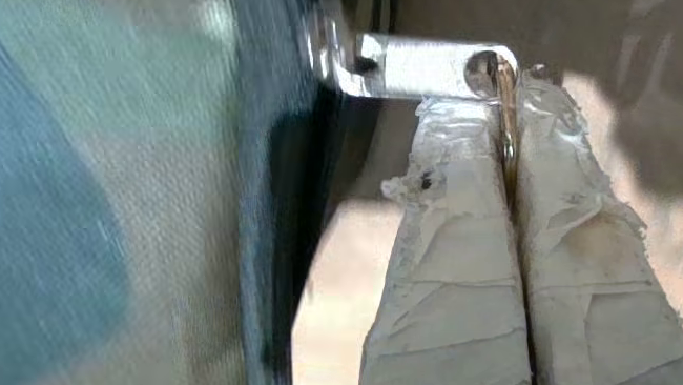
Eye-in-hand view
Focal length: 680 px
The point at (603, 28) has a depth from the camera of 25.8 centimeters.
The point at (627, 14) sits 25.3 centimeters from the camera.
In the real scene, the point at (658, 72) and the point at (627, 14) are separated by 2.9 centimeters, point to point.
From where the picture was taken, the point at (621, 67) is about 26.5 centimeters away.
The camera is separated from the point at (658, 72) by 26.3 centimeters.
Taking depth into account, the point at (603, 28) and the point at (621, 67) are 1.9 centimeters apart.
